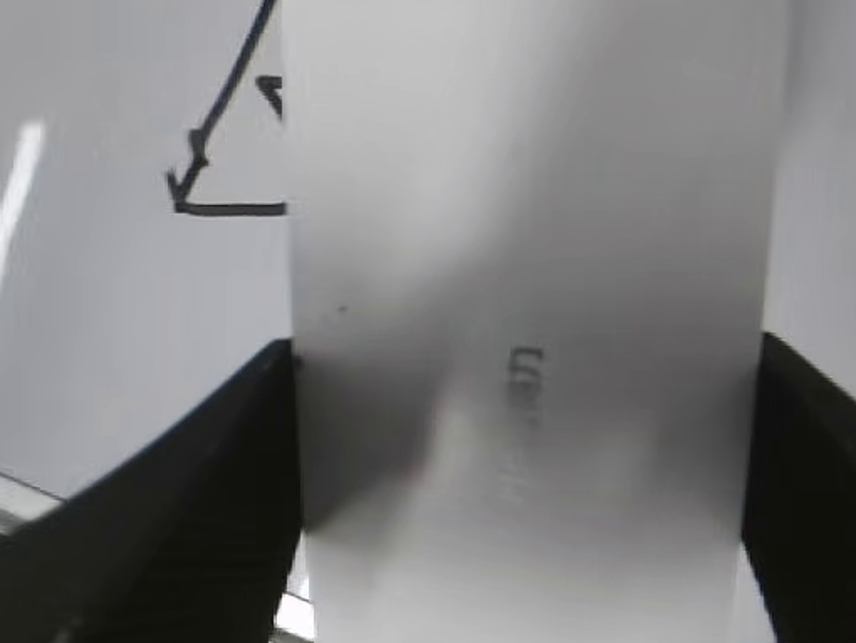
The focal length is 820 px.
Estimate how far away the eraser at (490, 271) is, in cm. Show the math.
Actual size ~ 5.7 cm
Endpoints: (292, 271), (764, 271)
Size in pixels = 764 - 292 = 472 px
Distance = focal length * actual size / size in pixels = 820 * 5.7 / 472 = 9.9 cm
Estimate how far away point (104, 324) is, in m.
0.250
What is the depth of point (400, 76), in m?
0.094
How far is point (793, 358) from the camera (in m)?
0.109
